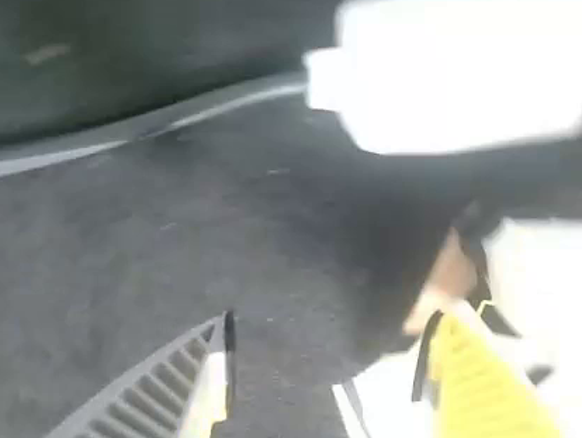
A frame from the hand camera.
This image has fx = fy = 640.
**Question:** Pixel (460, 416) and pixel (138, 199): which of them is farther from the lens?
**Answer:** Pixel (138, 199).

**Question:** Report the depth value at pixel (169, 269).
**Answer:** 0.179 meters.

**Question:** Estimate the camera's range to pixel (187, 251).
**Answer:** 0.177 meters.

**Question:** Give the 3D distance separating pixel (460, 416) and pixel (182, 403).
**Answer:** 0.044 meters.

